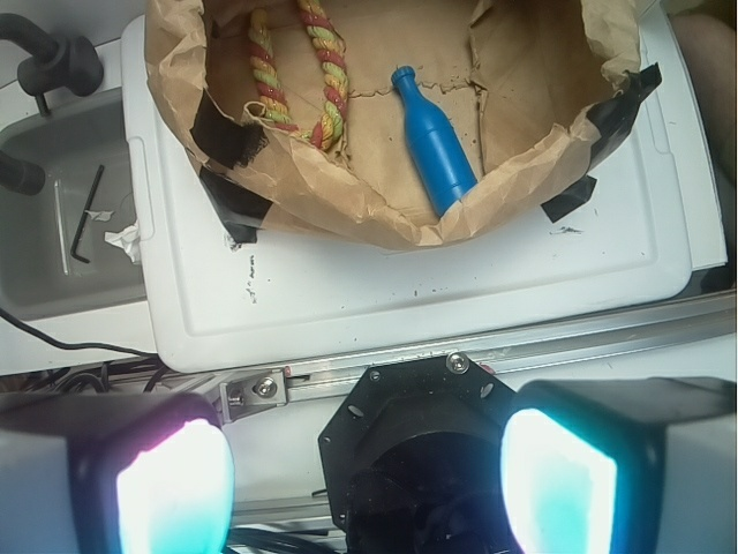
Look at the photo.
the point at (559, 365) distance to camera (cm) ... 30.9
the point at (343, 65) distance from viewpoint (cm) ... 28.3
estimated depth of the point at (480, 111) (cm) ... 27.7
